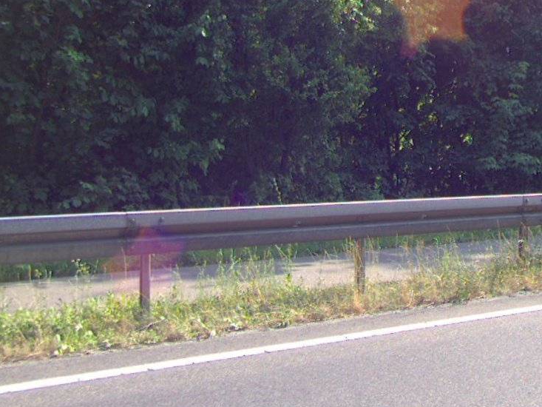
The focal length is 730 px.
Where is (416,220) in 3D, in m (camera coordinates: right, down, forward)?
(1.33, 0.15, 6.62)

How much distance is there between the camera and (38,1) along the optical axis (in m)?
8.43

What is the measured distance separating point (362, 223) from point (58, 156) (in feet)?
18.5

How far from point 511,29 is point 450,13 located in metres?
1.60

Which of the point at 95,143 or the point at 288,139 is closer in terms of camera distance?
the point at 95,143

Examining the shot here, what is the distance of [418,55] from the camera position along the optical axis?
12.9 metres

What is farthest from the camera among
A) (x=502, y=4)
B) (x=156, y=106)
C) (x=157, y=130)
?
(x=502, y=4)

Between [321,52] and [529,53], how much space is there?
5396mm

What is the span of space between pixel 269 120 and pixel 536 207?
451cm

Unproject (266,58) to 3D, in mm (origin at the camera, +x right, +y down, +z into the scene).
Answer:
(-60, -2103, 10859)

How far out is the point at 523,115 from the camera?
43.3ft

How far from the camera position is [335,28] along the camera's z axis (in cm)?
1077

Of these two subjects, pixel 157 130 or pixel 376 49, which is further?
pixel 376 49

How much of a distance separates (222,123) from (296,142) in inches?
44.0

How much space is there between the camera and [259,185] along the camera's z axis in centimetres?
1034

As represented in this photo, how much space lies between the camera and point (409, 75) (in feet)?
42.5

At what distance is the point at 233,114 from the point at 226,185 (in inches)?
42.4

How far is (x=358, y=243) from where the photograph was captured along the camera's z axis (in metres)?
9.53

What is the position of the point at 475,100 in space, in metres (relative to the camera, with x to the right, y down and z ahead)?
(4.05, -1.95, 14.03)

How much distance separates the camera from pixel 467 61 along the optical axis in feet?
49.9

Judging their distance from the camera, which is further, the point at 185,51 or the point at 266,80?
the point at 266,80

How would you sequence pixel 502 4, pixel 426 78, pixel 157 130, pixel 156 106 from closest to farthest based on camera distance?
pixel 156 106 < pixel 157 130 < pixel 502 4 < pixel 426 78

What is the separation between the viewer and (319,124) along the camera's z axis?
1050cm
